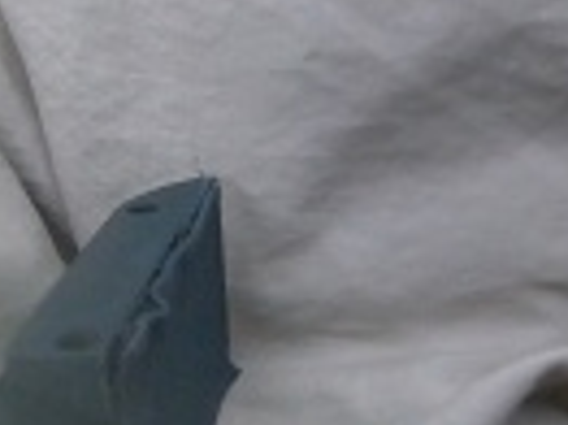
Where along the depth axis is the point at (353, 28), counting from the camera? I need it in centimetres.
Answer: I'd say 10 centimetres.
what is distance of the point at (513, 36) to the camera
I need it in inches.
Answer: Close to 4 inches.
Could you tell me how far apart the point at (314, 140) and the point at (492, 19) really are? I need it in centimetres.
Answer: Best guess: 2 centimetres.
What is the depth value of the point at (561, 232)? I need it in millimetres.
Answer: It's 95 millimetres away.
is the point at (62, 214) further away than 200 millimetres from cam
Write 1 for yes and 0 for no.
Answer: 0
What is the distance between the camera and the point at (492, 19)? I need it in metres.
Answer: The depth is 0.10 metres.
